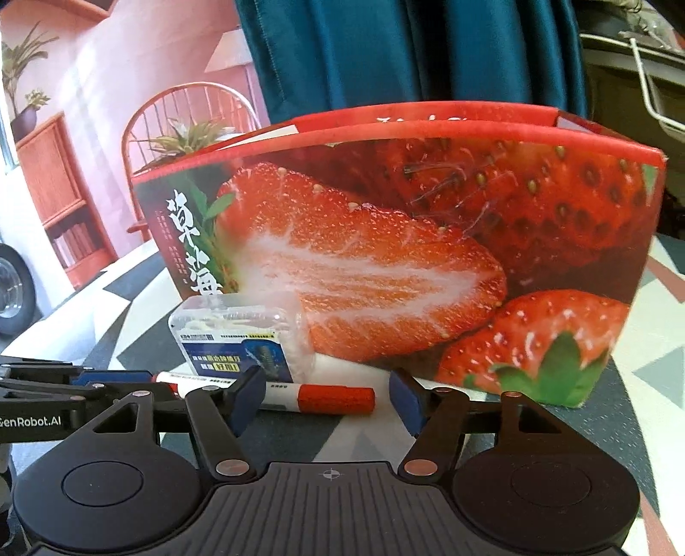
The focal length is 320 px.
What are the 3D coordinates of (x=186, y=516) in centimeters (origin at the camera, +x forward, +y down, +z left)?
(4.1, 3.7, 2.4)

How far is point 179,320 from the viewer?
167 mm

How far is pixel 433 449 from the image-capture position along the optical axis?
6.2 centimetres

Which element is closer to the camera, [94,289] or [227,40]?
[94,289]

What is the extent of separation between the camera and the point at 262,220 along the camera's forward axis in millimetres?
153

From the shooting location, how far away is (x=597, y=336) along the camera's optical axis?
99 mm

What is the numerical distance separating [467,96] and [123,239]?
3.163ft

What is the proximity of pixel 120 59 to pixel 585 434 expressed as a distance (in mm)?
1145

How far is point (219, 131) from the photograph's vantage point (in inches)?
31.89

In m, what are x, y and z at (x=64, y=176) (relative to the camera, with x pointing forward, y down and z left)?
(0.663, -0.363, 0.779)

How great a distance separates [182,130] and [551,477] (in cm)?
100.1

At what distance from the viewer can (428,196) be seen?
107mm

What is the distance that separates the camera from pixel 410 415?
99mm

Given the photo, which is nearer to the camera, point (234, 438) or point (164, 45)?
point (234, 438)

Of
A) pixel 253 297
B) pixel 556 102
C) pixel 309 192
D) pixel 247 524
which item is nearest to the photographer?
pixel 247 524

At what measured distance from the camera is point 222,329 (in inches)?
6.26

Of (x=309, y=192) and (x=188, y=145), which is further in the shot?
(x=188, y=145)

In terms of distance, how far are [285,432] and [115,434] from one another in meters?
0.11

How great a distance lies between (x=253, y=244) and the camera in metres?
0.17

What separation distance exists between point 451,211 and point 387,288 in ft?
0.16

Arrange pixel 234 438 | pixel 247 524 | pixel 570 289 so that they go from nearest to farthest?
pixel 247 524 < pixel 234 438 < pixel 570 289

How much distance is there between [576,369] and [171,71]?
1036mm

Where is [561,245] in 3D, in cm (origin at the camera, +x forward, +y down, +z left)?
(9.0, -1.9, -8.2)
